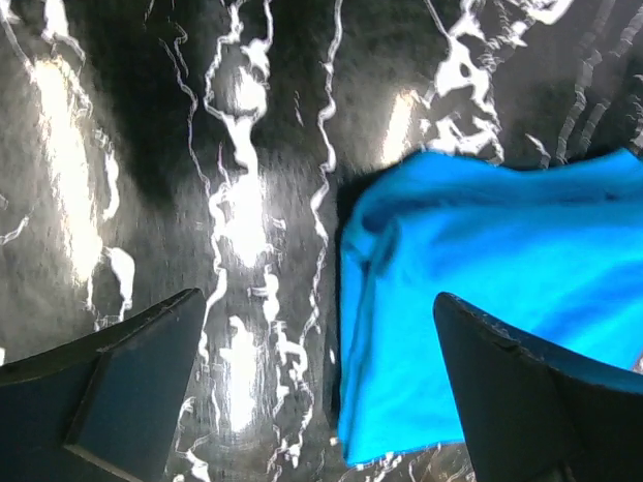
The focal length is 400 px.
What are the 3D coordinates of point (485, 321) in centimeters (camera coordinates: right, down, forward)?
(4.4, 2.2, 10.8)

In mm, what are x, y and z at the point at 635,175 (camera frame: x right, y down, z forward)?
(185, -39, 235)

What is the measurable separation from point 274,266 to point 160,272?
0.05 m

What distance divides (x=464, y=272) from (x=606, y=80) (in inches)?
5.04

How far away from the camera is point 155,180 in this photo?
16.3 cm

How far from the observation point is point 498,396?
95mm

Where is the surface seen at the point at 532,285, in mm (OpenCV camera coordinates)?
(115, 25, 217)

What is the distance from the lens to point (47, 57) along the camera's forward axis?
0.13m

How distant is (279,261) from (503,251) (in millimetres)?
109

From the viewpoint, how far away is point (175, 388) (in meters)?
0.12

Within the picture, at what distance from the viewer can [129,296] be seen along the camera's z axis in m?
0.19

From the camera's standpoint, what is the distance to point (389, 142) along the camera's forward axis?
0.19 m

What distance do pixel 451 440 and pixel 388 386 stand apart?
0.286 ft

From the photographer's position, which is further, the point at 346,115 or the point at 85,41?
the point at 346,115

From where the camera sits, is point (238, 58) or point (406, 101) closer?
point (238, 58)

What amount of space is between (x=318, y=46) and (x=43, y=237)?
0.13m

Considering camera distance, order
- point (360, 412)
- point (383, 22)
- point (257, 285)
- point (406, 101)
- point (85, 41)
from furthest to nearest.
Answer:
point (360, 412), point (257, 285), point (406, 101), point (383, 22), point (85, 41)

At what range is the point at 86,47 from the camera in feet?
0.44

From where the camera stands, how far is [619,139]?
0.23 meters

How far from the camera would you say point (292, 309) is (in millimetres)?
221

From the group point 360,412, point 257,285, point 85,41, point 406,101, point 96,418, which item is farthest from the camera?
point 360,412

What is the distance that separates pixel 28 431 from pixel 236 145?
4.95 inches

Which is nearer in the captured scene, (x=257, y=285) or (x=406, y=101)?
(x=406, y=101)
